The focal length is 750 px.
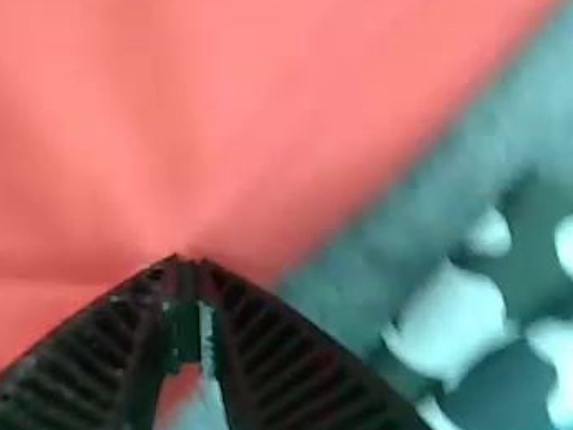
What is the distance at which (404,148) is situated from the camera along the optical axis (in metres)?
0.140

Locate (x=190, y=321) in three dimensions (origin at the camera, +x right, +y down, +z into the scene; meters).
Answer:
(-0.016, 0.018, 0.125)

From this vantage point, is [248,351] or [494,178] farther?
[494,178]

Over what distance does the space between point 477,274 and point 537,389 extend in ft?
0.074

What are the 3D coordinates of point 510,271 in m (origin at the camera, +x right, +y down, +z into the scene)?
(0.041, 0.010, 0.142)

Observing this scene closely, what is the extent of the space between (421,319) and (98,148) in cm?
7.0

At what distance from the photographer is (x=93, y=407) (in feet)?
0.317

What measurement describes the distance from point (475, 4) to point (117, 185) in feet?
0.234

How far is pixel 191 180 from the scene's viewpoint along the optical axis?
0.454 ft

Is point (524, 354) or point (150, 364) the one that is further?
point (524, 354)

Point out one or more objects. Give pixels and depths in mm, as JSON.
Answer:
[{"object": "red shirt", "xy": [58, 9], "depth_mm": 127}]

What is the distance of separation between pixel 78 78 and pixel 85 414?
2.46 inches

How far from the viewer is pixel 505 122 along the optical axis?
13.9 cm

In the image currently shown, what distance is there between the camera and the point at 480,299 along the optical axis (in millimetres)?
144

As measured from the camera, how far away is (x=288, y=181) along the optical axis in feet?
0.450

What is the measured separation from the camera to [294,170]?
137 millimetres

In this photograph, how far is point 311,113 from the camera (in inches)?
5.28
